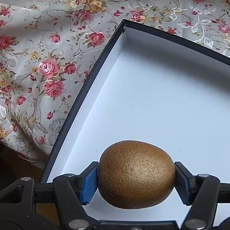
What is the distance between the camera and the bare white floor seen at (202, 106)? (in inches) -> 8.3 inches
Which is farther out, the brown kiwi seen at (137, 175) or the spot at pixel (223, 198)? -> the brown kiwi seen at (137, 175)
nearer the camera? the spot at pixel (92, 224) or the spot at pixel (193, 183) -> the spot at pixel (92, 224)
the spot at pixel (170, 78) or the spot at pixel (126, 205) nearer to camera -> the spot at pixel (126, 205)
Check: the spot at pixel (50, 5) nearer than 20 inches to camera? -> yes
